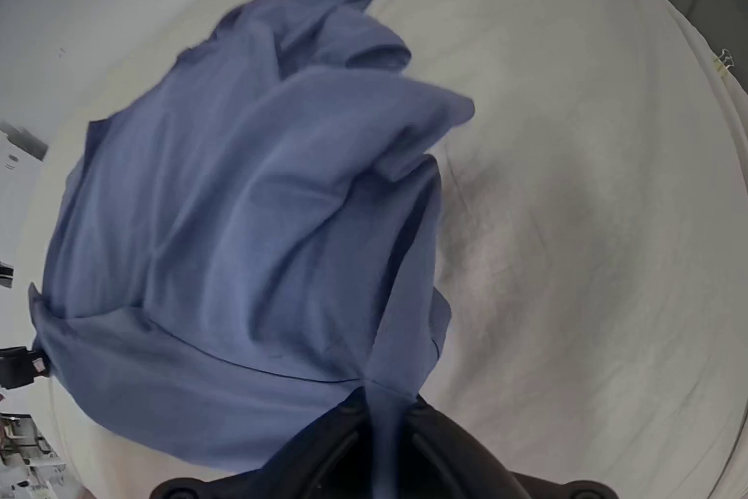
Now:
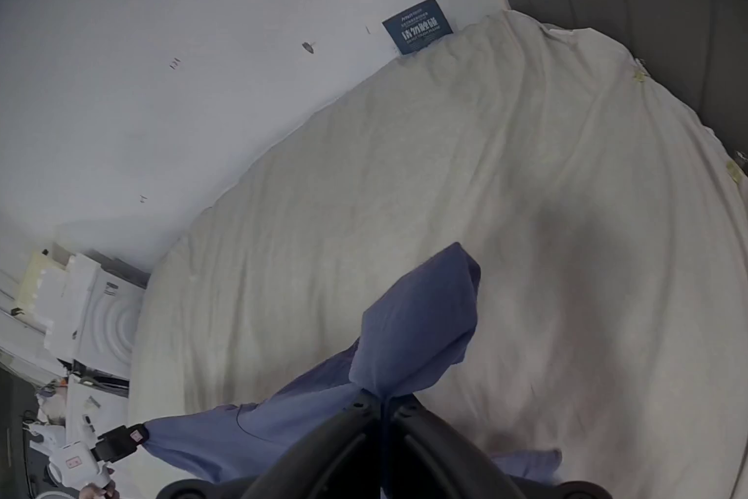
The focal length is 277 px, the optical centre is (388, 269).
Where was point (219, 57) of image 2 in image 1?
out of view
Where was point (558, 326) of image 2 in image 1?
[502, 81]
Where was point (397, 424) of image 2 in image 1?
on the gripper
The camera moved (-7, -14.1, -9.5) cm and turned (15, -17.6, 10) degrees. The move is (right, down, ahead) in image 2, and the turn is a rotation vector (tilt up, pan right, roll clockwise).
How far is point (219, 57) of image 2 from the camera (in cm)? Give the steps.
Match in image 1: out of view, so can't triangulate
Depth by eye ≈ 57.6 cm
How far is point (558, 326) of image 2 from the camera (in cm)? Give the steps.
Match in image 1: (502, 81)
Lens distortion: too large to triangulate
Depth by eye ≈ 22.6 cm
